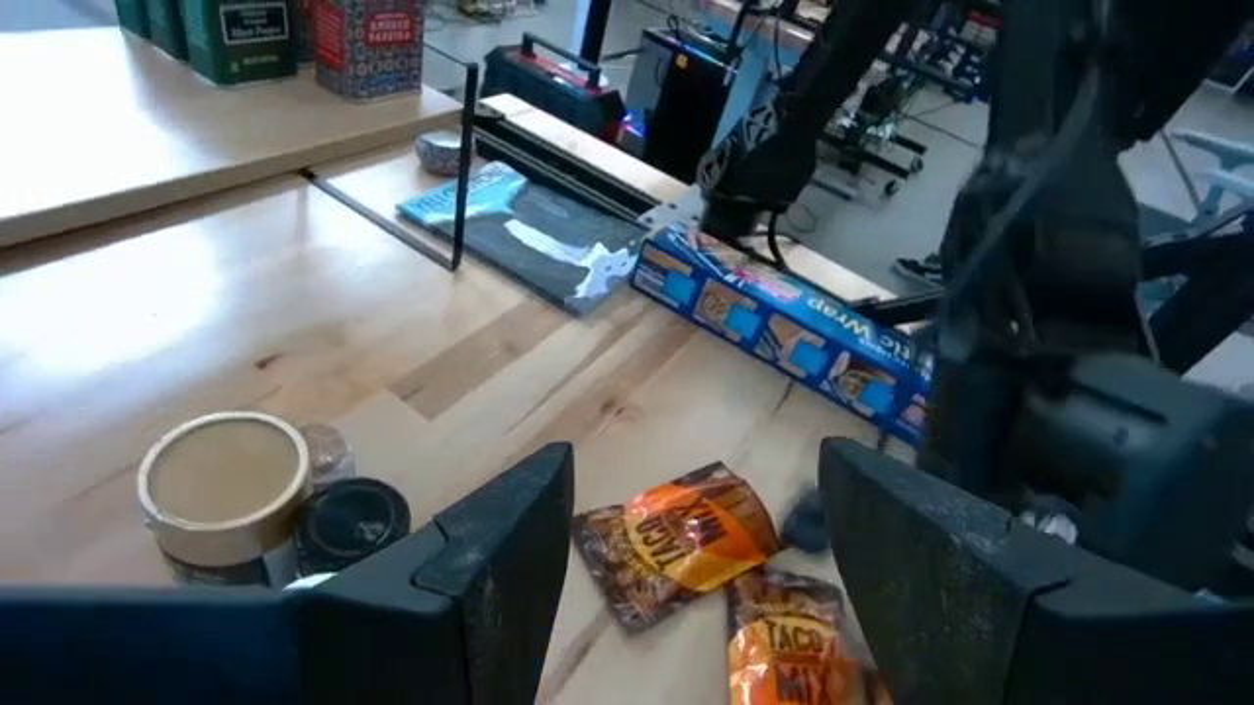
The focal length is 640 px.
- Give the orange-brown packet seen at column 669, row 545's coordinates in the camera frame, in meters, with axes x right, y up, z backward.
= (0.023, -0.116, -0.389)
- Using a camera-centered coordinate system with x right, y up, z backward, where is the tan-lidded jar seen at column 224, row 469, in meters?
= (-0.159, -0.044, -0.246)
